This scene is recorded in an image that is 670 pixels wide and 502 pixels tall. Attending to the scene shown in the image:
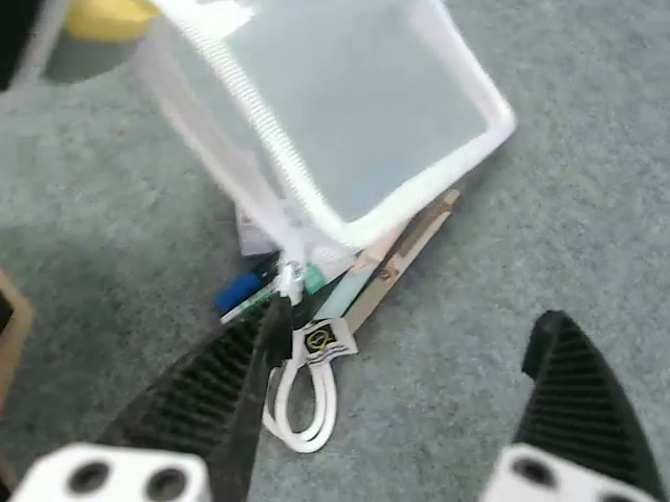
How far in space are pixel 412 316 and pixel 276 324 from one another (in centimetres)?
17.2

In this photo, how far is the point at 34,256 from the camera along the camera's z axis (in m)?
0.249

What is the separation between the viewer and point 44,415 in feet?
0.778

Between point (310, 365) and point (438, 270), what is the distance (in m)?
0.095

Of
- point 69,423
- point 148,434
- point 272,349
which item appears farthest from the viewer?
point 69,423

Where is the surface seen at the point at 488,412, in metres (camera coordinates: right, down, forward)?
(0.092, 0.097, 0.275)

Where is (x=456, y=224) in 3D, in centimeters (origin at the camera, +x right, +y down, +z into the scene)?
(7.9, -1.2, 29.2)

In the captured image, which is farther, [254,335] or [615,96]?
[615,96]

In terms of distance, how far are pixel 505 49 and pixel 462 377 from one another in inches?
8.46

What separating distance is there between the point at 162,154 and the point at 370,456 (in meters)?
0.204

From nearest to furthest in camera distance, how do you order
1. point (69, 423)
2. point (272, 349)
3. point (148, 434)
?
point (148, 434), point (272, 349), point (69, 423)

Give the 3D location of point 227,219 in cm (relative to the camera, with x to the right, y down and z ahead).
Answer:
(-5.7, -1.4, 26.9)

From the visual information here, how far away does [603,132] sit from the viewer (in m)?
0.320

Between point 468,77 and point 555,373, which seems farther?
point 468,77

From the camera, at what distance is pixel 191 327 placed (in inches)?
10.09

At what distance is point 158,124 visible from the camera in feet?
0.893

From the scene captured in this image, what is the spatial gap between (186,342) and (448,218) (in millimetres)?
168

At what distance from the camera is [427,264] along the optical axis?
284 millimetres

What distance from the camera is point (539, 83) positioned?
319mm

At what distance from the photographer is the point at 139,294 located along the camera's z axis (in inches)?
10.03

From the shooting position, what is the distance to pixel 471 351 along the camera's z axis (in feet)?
0.916

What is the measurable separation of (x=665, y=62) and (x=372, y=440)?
1.088 ft

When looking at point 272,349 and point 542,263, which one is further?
point 542,263
